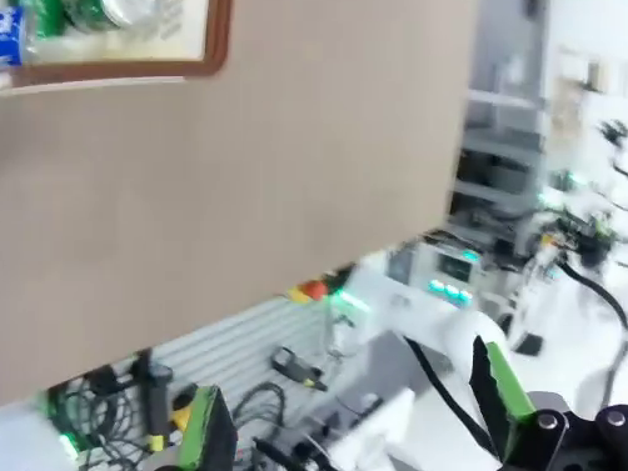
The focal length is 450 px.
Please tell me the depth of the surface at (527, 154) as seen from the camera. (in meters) ~2.428 meters
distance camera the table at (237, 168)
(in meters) ~0.582 meters
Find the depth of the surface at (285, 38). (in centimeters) ~56.8 centimeters
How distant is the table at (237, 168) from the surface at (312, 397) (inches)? ~29.9 inches
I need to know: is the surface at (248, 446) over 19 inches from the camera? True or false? true
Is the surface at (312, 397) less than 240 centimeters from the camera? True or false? true
